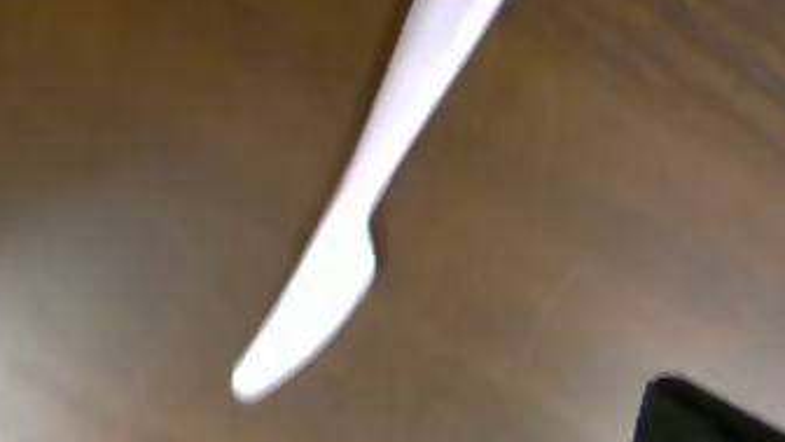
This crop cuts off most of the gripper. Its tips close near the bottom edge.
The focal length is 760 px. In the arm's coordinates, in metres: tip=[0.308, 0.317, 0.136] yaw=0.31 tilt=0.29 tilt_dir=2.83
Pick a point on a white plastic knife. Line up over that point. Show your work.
White plastic knife: at (379, 153)
Spot straight below the gripper: (392, 135)
Error right in the image ≈ -0.004 m
Error up in the image ≈ -0.006 m
Image right, in the arm's axes = (cos(yaw), sin(yaw)) = (cos(0.31), sin(0.31)) = (0.952, 0.305)
Image up, in the arm's axes = (-sin(yaw), cos(yaw)) = (-0.305, 0.952)
Move = error right · image right + error up · image up = -0.004 · (0.952, 0.305) + (-0.006) · (-0.305, 0.952) = (-0.002, -0.007) m
Target = tip + move = (0.308, 0.317) + (-0.002, -0.007) = (0.306, 0.310) m
Distance to move = √((-0.002)² + (-0.007)²) = 0.007 m
Lined up already (within 0.02 m)? 0.007 < 0.02, so yes
